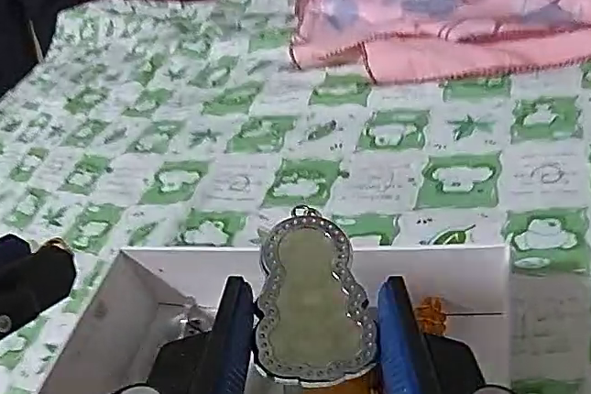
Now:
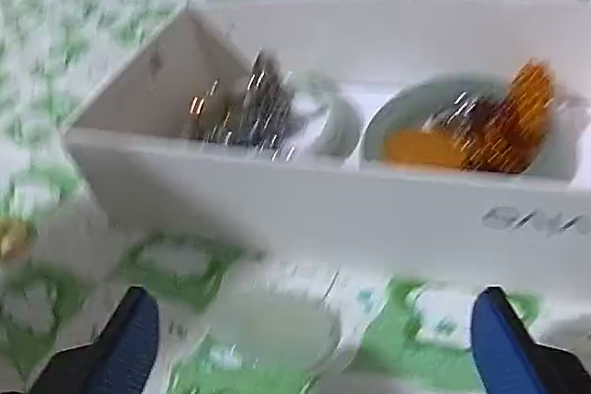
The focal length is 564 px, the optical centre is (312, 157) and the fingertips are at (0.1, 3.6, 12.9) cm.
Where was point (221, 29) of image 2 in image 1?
[153, 272]
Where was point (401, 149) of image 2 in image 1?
out of view
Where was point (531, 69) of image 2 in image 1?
[428, 303]
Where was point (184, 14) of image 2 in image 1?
[121, 256]
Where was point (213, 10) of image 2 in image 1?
[144, 253]
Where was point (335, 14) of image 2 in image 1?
[253, 257]
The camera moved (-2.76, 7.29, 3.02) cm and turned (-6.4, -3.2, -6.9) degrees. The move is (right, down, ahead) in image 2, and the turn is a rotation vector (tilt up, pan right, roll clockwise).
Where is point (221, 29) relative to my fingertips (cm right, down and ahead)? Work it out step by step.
In image 1: (153, 272)
Lens distortion: small
Corrected for the turn = (153, 272) rotated by (6.4, 3.2, 6.9) degrees = (180, 189)
Parallax in y = 189 - 29 = 160 px
Pixels from centre = 189 - 157 = 32 px
Depth = (focal length * move down - pixels from centre * move ahead) / parallax = (564 * 7.29 - 32 * 3.02) / 160 = (4111.56 - 96.64) / 160 = 4014.92 / 160 = 25.1 cm
Right of the camera ~ -4.2 cm
Down from the camera ~ -5.8 cm
Offset = (right, down, depth) - fingertips = (-4.2, -5.8, 25.1) - (0.1, 3.6, 12.9) = (-4.3, -9.4, 12.2) cm
Between the fingers? no
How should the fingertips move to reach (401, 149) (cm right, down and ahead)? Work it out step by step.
In image 1: out of view, so can't triangulate
Depth ~ 19.2 cm
Right of the camera = (x - centre x) * depth / focal length = (401 - 312) * 19.2 / 564 = 3.0 cm
Down from the camera = (y - centre y) * depth / focal length = (149 - 157) * 19.2 / 564 = -0.3 cm
Offset = (right, down, depth) - fingertips = (3.0, -0.3, 19.2) - (0.1, 3.6, 12.9) = (2.9, -3.9, 6.3) cm
Between the fingers? no
